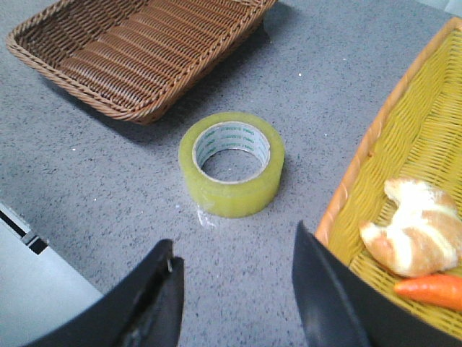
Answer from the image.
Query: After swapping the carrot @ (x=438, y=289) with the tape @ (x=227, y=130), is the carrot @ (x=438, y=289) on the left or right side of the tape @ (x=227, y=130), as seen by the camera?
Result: Left.
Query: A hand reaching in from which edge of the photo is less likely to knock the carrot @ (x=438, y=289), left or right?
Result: Left.
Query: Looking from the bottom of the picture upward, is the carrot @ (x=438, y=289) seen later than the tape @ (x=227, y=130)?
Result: No.
